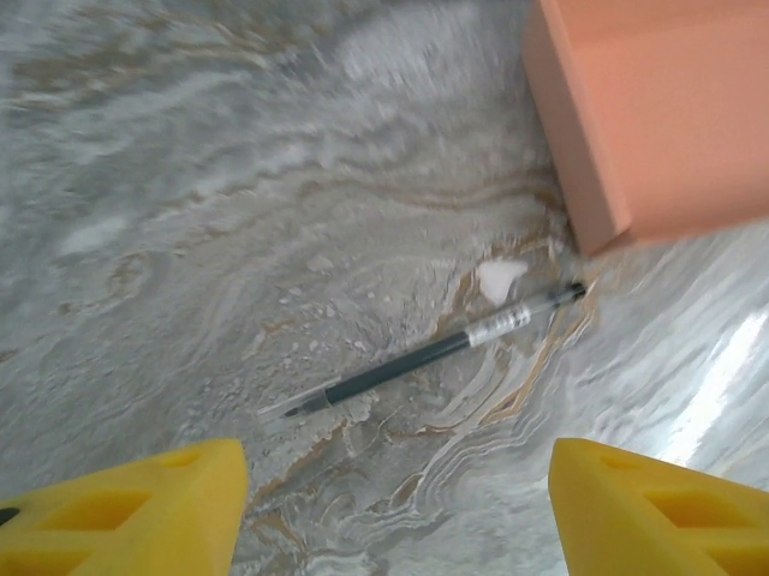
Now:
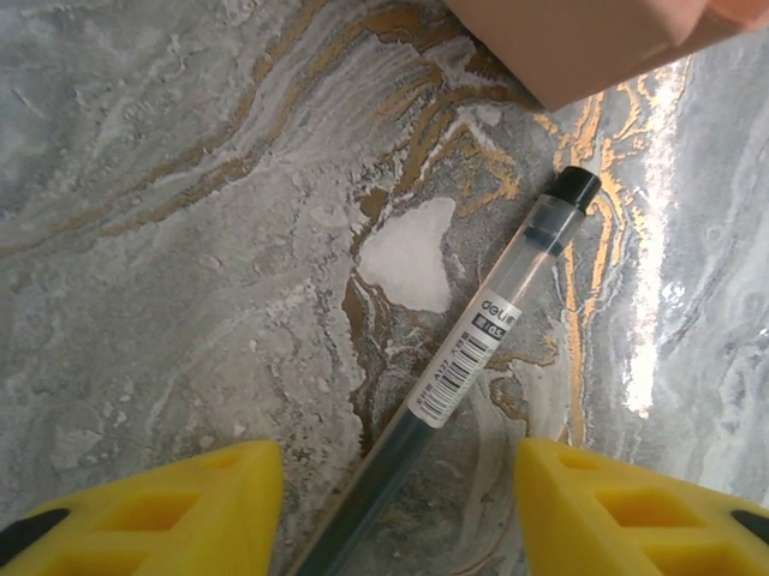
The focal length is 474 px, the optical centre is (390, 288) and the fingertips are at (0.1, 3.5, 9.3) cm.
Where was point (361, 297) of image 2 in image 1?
[470, 279]
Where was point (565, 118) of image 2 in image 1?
[586, 265]
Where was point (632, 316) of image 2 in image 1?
[573, 359]
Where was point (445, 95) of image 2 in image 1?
[546, 231]
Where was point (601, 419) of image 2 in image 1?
[536, 395]
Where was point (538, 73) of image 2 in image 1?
[583, 238]
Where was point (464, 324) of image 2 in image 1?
[506, 310]
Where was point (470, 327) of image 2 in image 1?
[508, 312]
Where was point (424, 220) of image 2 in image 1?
[512, 268]
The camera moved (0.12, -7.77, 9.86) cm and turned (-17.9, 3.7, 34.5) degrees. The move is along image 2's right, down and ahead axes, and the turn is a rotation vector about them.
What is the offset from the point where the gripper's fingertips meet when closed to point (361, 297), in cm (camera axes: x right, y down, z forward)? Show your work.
Same point in image 1: (470, 279)
Lens distortion: small
Corrected for the turn = (470, 279) rotated by (17.9, -3.7, -34.5) degrees = (379, 96)
Shift in y = 96 − 297 = -201 px
Pixels from centre = 96 − 288 = -192 px
Depth = (focal length × move down − pixels from centre × move ahead) / shift = (474 × (-7.77) − (-192) × 9.86) / (-201) = (-3682.98 − (-1893.12)) / (-201) = -1789.86 / (-201) = 8.9 cm
Right of the camera = (x − centre x) × depth / focal length = (361 − 390) × 8.9 / 474 = -0.5 cm
Down from the camera = (y − centre y) × depth / focal length = (297 − 288) × 8.9 / 474 = 0.2 cm
From the fingertips = (right, down, depth) − fingertips = (-0.5, 0.2, 8.9) − (0.1, 3.5, 9.3) = (-0.6, -3.3, -0.4) cm
Between the fingers? no
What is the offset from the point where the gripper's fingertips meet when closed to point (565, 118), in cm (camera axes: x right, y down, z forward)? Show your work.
Same point in image 1: (586, 265)
Lens distortion: small
Corrected for the turn = (586, 265) rotated by (17.9, -3.7, -34.5) degrees = (474, 10)
Shift in y = 10 − 118 = -108 px
Pixels from centre = 10 − 288 = -278 px
Depth = (focal length × move down − pixels from centre × move ahead) / shift = (474 × (-7.77) − (-278) × 9.86) / (-108) = (-3682.98 − (-2741.08)) / (-108) = -941.9 / (-108) = 8.7 cm
Right of the camera = (x − centre x) × depth / focal length = (565 − 390) × 8.7 / 474 = 3.2 cm
Down from the camera = (y − centre y) × depth / focal length = (118 − 288) × 8.7 / 474 = -3.1 cm
From the fingertips = (right, down, depth) − fingertips = (3.2, -3.1, 8.7) − (0.1, 3.5, 9.3) = (3.1, -6.6, -0.6) cm
Between the fingers? no
